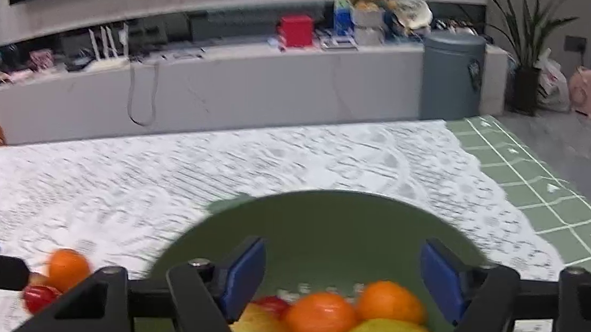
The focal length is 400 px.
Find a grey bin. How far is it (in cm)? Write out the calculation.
Position in the image: (452, 66)
Endpoints: (422, 75), (482, 78)
Apparent size = √((482 - 422)² + (78 - 75)²) = 60 px
Real size ≈ 23.3 cm
Depth = focal length · real size / apparent size = 400 · 23.3 / 60 = 155.3 cm
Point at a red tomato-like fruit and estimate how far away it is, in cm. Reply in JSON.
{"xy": [37, 298], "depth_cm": 23.3}
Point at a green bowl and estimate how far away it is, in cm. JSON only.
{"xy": [339, 239], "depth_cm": 28.8}
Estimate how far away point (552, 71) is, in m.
1.803
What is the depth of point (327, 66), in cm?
160.8
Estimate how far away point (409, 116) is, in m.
1.731
